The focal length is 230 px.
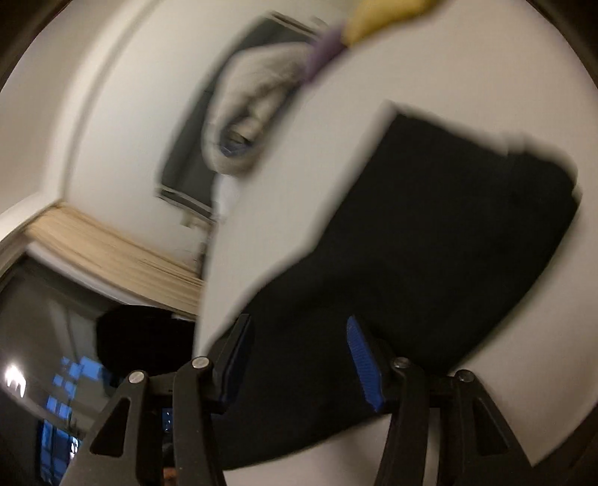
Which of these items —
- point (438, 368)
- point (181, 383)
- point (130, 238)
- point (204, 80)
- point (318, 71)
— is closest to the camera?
point (181, 383)

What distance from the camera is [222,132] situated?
35.89 inches

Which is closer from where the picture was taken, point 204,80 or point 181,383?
point 181,383

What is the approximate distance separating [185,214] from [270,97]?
5.538ft

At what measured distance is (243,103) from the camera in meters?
0.89

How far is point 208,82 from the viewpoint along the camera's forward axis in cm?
150.0

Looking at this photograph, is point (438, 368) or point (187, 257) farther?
point (187, 257)

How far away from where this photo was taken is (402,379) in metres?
0.07

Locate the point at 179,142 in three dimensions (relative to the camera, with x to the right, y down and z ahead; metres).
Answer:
(-1.144, -1.094, 1.740)

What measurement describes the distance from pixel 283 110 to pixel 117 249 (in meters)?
2.22

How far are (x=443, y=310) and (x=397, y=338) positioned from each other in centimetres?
3.4

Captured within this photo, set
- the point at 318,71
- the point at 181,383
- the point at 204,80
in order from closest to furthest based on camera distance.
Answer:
the point at 181,383, the point at 318,71, the point at 204,80

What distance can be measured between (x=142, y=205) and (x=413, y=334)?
267.4 centimetres

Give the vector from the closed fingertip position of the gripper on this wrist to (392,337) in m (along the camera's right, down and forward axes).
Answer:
(0.055, 0.012, -0.002)

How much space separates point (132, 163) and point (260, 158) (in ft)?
5.92

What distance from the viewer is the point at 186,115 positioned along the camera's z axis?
165.9 cm

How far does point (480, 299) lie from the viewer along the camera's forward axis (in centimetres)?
8.6

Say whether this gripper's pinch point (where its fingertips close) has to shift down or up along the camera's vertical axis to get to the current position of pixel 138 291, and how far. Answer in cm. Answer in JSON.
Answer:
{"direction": "down", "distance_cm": 26.8}

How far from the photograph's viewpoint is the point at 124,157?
5.503 feet

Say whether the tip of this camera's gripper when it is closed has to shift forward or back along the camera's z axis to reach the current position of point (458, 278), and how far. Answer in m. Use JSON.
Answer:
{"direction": "back", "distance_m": 0.027}

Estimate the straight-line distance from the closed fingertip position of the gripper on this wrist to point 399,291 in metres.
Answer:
0.07

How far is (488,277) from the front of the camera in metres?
0.09

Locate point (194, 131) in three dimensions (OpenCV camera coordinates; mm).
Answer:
(-982, -1175, 1721)

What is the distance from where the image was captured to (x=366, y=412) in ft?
0.39

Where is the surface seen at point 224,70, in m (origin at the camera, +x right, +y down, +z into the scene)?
(-0.689, -1.705, 1.461)

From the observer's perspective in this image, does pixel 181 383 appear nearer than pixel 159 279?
Yes

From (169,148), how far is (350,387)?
7.929ft
